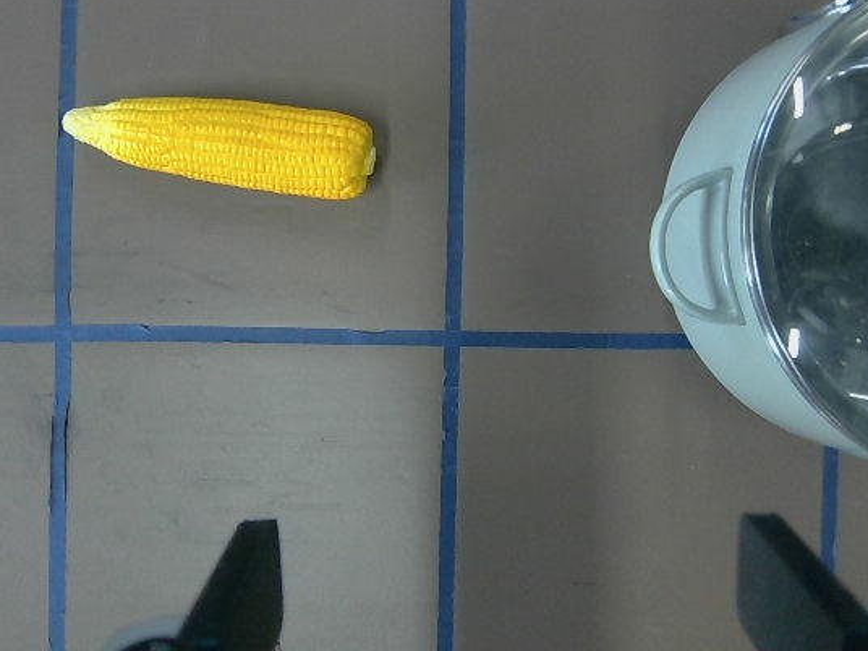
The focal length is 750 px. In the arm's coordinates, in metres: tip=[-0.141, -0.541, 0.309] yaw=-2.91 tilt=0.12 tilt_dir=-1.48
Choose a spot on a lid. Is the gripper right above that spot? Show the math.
Lid: pixel (852, 177)
Spot straight below the gripper: (457, 365)
Gap right in the picture ≈ 0.222 m
Gap up in the picture ≈ 0.110 m
Picture right, in the arm's axes = (cos(yaw), sin(yaw)) = (cos(-2.91), sin(-2.91)) = (-0.973, -0.230)
Picture up, in the arm's axes = (-sin(yaw), cos(yaw)) = (0.230, -0.973)
Move = gap right * picture right + gap up * picture up = 0.222 * (-0.973, -0.230) + 0.110 * (0.230, -0.973) = (-0.191, -0.158) m
Goal = tip + move = (-0.141, -0.541) + (-0.191, -0.158) = (-0.332, -0.699) m
Length of the move = sqrt((-0.191)^2 + (-0.158)^2) = 0.248 m
Lined up (within 0.02 m)? 0.248 >= 0.02, so no
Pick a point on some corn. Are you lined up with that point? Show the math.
Corn: pixel (248, 144)
Spot straight below the gripper: (457, 365)
Gap right in the picture ≈ -0.116 m
Gap up in the picture ≈ 0.129 m
Picture right, in the arm's axes = (cos(yaw), sin(yaw)) = (cos(-2.91), sin(-2.91)) = (-0.973, -0.230)
Picture up, in the arm's axes = (-sin(yaw), cos(yaw)) = (0.230, -0.973)
Move = gap right * picture right + gap up * picture up = -0.116 * (-0.973, -0.230) + 0.129 * (0.230, -0.973) = (0.143, -0.099) m
Goal = tip + move = (-0.141, -0.541) + (0.143, -0.099) = (0.002, -0.640) m
Length of the move = sqrt(0.143^2 + (-0.099)^2) = 0.174 m
Lined up (within 0.02 m)? 0.174 >= 0.02, so no
